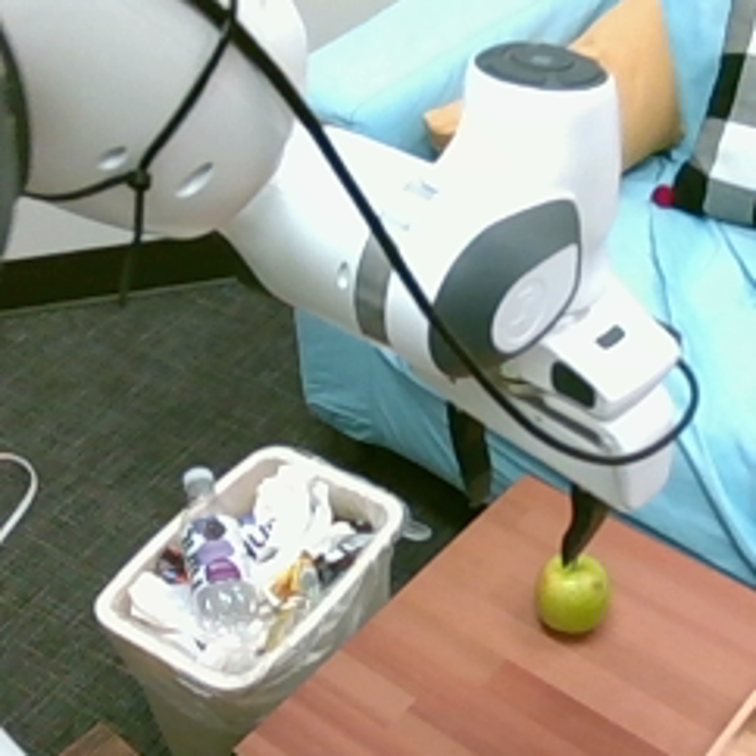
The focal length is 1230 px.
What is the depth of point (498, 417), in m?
0.794
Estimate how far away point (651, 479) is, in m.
0.733
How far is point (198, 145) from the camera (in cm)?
37.8
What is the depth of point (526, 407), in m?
0.765
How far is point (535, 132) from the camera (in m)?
0.594
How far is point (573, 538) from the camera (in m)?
0.822
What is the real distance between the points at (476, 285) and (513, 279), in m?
0.019
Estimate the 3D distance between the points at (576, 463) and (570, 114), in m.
0.228
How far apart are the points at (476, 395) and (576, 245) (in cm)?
19.5
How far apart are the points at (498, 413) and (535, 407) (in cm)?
4.0
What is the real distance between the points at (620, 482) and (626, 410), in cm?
5.3
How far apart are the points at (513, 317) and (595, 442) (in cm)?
15.4
